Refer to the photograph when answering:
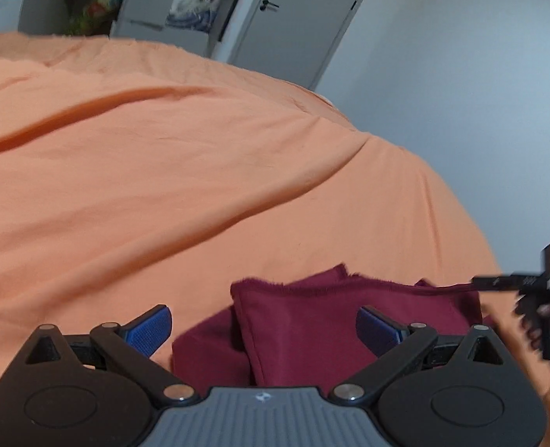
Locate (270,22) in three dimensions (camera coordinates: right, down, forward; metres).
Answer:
(-0.027, -1.765, 2.119)

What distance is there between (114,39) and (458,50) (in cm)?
217.0

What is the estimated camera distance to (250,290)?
21.1 cm

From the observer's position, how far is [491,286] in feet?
0.964

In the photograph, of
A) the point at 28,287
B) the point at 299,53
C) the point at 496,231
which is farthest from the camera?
the point at 299,53

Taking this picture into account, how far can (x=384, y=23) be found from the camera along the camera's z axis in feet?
7.307

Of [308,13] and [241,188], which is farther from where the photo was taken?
[308,13]

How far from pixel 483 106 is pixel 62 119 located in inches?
79.79

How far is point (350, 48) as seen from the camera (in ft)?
7.900

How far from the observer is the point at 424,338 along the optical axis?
0.269 ft

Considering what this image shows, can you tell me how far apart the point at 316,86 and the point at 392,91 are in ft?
2.619

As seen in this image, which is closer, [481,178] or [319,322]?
[319,322]

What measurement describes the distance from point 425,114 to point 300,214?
2004mm

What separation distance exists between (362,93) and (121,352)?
9.568ft

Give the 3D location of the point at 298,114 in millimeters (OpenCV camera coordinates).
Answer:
(55, -248, 635)

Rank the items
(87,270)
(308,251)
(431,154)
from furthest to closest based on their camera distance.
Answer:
(431,154)
(308,251)
(87,270)

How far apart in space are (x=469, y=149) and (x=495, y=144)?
0.659 feet

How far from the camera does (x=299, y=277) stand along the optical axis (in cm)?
28.1

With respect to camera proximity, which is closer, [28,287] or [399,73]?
[28,287]

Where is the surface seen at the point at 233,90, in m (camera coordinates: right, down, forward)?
(-0.089, -0.293, 0.590)

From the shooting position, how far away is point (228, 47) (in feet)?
7.254

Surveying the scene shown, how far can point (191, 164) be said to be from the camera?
33.2 cm

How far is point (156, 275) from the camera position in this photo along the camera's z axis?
0.216 m
